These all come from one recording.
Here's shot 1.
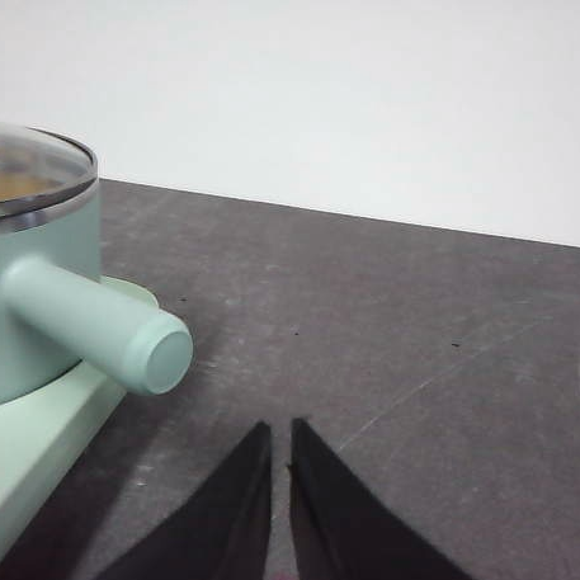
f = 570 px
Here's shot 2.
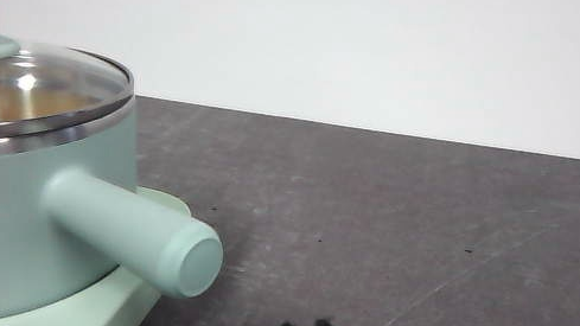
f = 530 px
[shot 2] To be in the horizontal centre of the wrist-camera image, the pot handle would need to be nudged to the right.
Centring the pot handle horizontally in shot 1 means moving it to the right.
